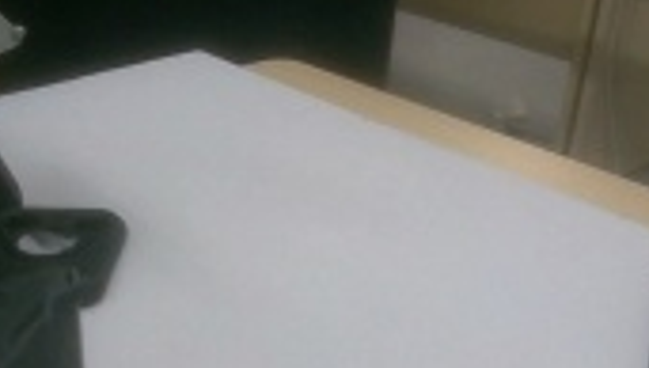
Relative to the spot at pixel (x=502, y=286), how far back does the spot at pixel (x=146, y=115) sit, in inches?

~6.7 inches

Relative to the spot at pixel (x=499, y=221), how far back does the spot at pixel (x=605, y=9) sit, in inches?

~50.9 inches

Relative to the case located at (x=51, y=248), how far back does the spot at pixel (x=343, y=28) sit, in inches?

~49.2 inches

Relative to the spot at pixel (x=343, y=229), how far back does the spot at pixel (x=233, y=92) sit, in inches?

~6.9 inches

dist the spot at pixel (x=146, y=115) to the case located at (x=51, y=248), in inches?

~7.2 inches

